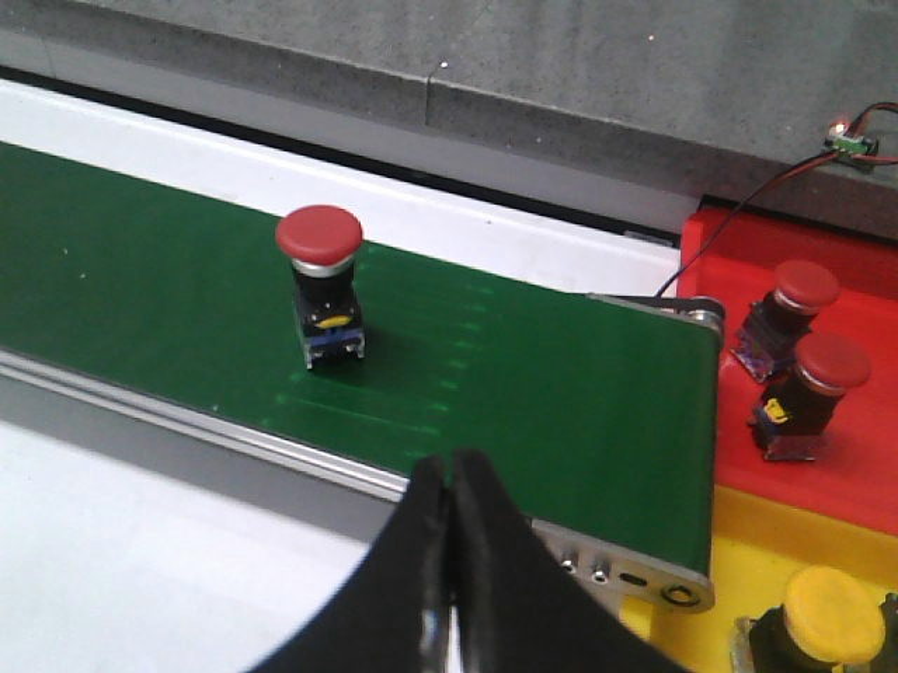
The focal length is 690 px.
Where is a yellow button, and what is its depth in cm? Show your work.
Position in the image: (834, 620)
Edges: (784, 610), (882, 619)
Size in pixels = sqrt((882 - 784)^2 + (619 - 610)^2) = 98 px
Physical size: about 3.6 cm
Depth = focal length * physical size / size in pixels = 690 * 3.6 / 98 = 25.3 cm
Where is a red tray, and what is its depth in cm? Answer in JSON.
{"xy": [849, 484], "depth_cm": 39.8}
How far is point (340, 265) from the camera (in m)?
0.304
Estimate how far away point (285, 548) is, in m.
0.353
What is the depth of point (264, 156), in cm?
60.2
